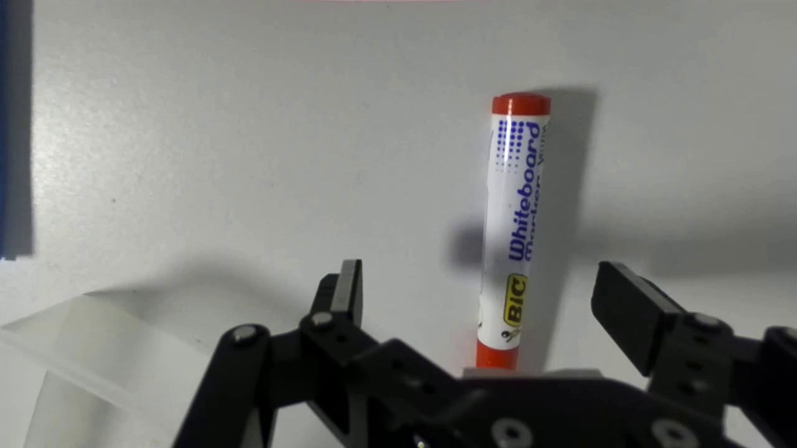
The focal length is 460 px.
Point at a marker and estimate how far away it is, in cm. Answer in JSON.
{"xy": [521, 109], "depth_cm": 15.9}
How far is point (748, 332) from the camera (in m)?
0.191
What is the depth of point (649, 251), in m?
0.187
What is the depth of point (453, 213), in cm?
19.1
